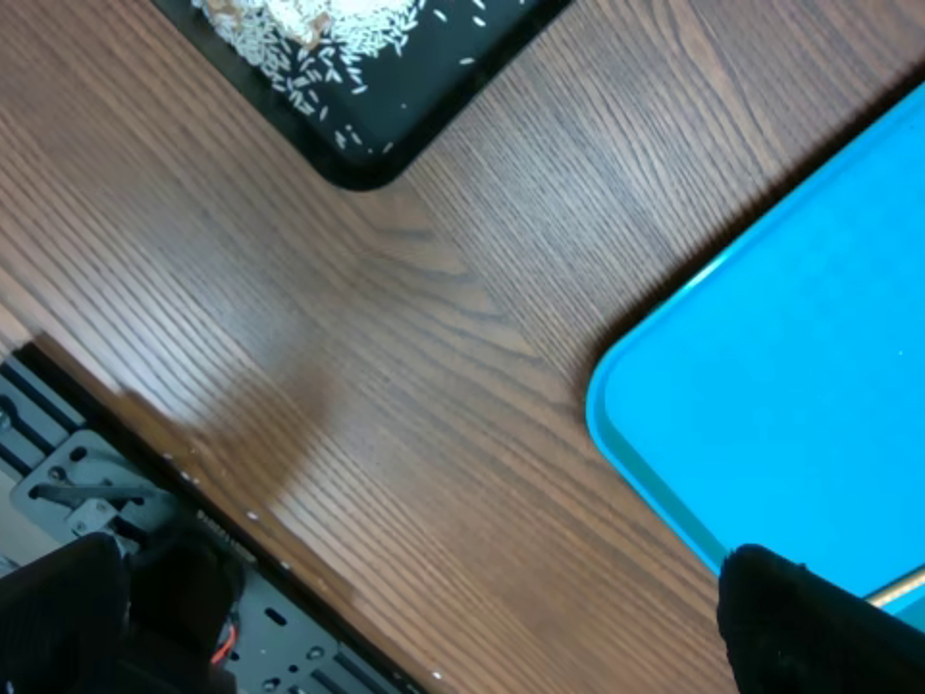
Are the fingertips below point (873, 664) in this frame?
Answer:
no
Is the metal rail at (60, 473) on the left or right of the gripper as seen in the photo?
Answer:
left
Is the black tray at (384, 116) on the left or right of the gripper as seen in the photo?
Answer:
left
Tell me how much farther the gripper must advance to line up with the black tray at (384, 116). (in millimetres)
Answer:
around 255 millimetres
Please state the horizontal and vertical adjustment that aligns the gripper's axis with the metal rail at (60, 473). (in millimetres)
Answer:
198 millimetres to the left; 135 millimetres down
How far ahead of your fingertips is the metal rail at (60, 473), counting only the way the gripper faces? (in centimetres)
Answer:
around 20.0 centimetres
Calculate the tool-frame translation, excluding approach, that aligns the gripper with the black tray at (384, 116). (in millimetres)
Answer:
21 millimetres to the left; 40 millimetres up
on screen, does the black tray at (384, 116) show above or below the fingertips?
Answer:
above
